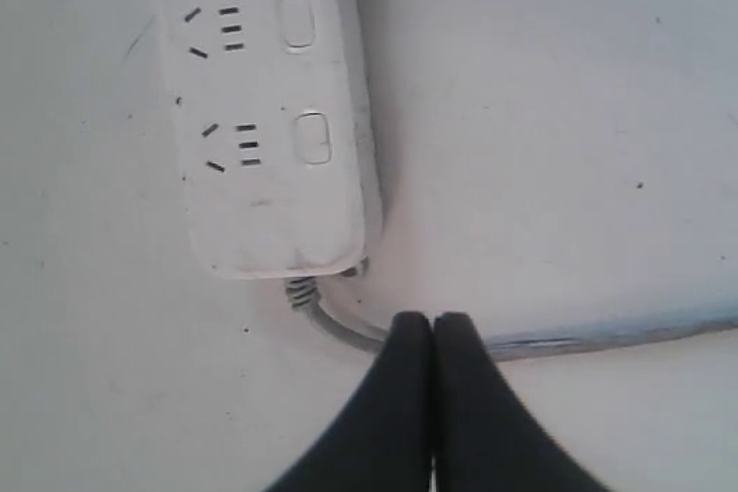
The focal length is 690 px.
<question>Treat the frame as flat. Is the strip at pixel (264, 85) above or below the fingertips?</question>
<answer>In the frame, the strip at pixel (264, 85) is above the fingertips.</answer>
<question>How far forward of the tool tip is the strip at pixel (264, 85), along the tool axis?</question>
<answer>The strip at pixel (264, 85): 13.6 centimetres.</answer>
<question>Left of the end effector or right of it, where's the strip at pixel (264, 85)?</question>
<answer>Should be left.</answer>
